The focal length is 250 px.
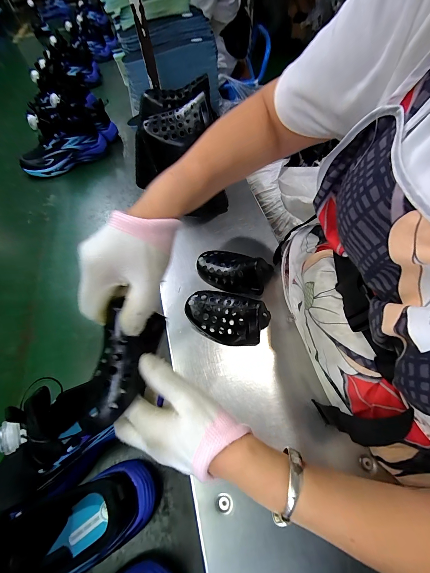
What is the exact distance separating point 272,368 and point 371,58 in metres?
0.345

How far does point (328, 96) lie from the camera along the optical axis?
22.6 cm

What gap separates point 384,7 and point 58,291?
56.9 cm

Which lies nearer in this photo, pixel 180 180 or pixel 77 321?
pixel 180 180

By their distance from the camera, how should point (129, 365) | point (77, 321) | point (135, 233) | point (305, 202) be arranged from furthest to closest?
point (305, 202), point (77, 321), point (129, 365), point (135, 233)

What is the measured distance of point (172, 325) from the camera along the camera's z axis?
40.2 centimetres

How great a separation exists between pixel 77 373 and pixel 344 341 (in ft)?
1.337

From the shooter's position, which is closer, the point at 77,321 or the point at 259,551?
the point at 259,551

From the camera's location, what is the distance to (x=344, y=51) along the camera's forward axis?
204mm

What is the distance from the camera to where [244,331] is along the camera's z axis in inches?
14.64

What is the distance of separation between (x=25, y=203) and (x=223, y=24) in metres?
1.063

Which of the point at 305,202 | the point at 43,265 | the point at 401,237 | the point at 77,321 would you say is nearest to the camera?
the point at 401,237

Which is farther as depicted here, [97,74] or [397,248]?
[97,74]

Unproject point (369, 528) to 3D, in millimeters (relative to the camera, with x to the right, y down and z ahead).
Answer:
(111, 174, 185)

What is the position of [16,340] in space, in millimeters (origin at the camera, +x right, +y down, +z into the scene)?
(-347, 95, 440)

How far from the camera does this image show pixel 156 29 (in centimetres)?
59.3

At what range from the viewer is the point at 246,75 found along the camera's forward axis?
4.257 feet

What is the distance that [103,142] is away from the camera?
70.0 cm

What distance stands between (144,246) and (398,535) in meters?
0.281

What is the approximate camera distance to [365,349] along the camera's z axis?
10.10 inches

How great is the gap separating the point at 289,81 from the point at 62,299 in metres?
0.491

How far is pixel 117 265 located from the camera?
0.209 metres

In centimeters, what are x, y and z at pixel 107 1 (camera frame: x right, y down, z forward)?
(-25.4, -66.8, 58.7)
